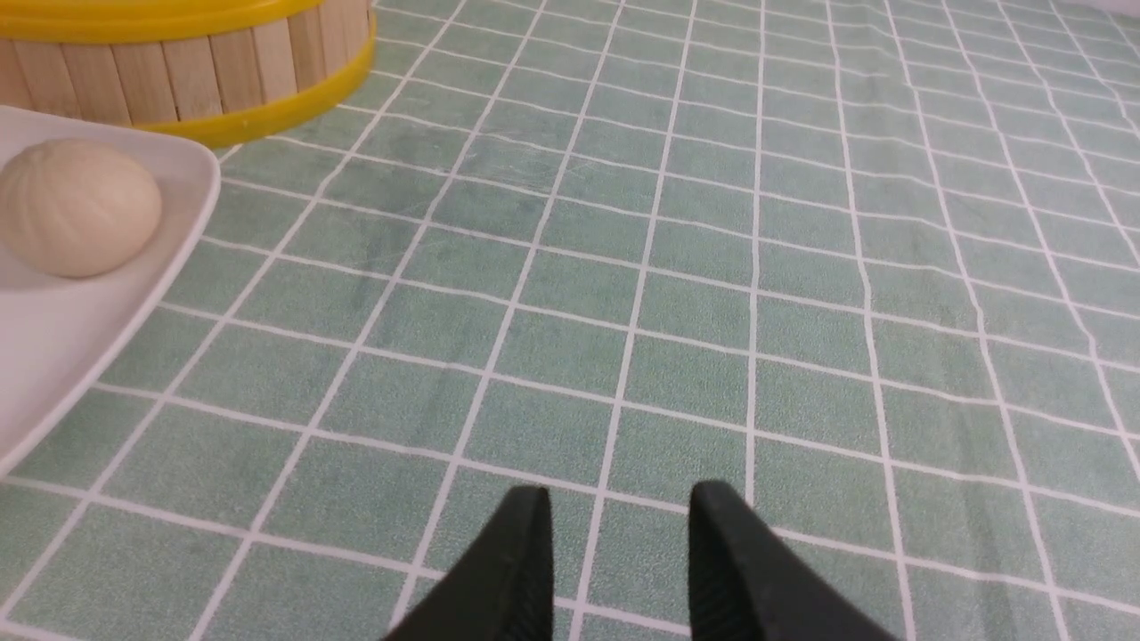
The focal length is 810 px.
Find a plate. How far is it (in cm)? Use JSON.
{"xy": [69, 319], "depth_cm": 27.7}
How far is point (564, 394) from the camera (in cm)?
29.1
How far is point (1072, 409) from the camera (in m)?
0.319
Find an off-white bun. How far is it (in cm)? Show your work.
Pixel: (81, 197)
Opposite edges: (80, 140), (80, 277)
Apparent size = 277 - 140 = 137 px
Physical size ~ 4.7 cm
Distance = focal length * physical size / apparent size = 810 * 4.7 / 137 = 27.8 cm
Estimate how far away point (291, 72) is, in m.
0.375
